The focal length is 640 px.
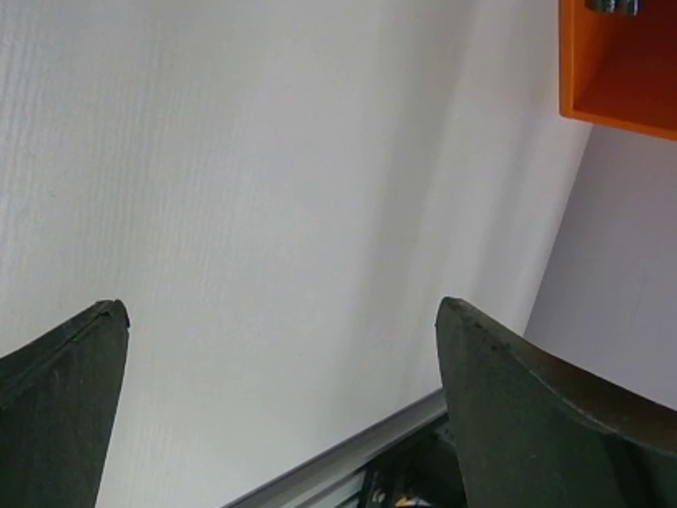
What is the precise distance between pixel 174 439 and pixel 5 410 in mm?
288

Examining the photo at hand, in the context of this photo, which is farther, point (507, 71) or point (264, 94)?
point (507, 71)

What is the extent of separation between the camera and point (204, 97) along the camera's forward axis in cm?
28.3

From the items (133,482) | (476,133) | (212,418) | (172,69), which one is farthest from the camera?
(476,133)

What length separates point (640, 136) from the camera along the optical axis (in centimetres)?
80.3

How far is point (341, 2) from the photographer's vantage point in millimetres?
339

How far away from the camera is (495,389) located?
0.110 metres

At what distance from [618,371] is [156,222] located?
0.744m

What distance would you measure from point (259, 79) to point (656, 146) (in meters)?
0.644

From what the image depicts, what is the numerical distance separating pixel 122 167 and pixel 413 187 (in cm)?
26.3

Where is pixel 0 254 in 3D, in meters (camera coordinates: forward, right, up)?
(0.228, -0.126, 0.000)

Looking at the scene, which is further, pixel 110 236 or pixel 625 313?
pixel 625 313

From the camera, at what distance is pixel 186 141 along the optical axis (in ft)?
0.930

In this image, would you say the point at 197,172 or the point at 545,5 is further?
the point at 545,5

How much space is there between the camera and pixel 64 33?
8.59 inches

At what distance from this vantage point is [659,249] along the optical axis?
0.812 m

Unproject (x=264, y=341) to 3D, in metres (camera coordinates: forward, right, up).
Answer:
(0.391, -0.046, -0.053)

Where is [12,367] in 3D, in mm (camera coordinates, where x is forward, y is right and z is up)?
(97, -51, -18)

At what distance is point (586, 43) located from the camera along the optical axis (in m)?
0.640

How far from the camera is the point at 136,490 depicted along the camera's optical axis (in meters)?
0.342

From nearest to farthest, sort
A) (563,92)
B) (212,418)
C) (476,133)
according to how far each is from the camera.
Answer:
1. (212,418)
2. (476,133)
3. (563,92)

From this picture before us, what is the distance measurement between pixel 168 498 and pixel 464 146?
13.54 inches

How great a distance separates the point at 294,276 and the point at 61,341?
11.18 inches
